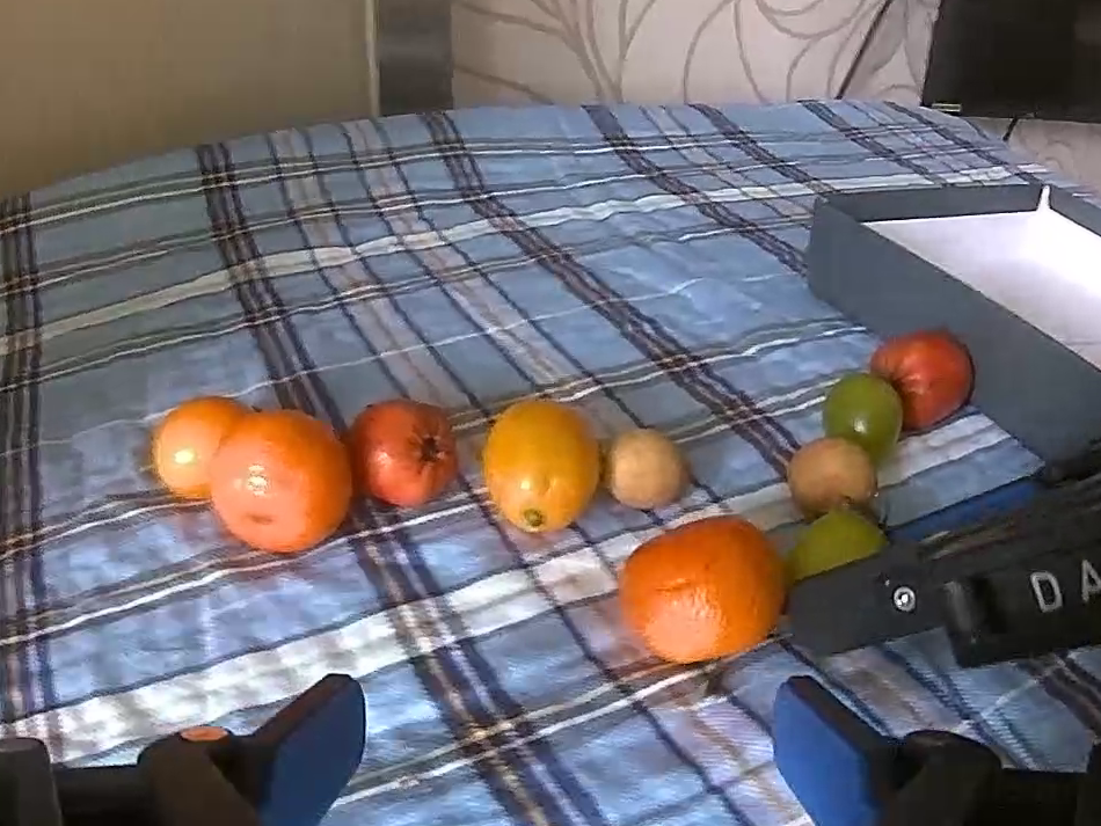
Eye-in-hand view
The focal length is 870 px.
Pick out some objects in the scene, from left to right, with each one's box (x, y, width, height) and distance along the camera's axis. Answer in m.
red tomato: [348, 400, 110, 107]; 0.233 m
green lime: [787, 507, 98, 76]; 0.207 m
green lime: [823, 372, 80, 90]; 0.260 m
red tomato: [869, 329, 105, 102]; 0.273 m

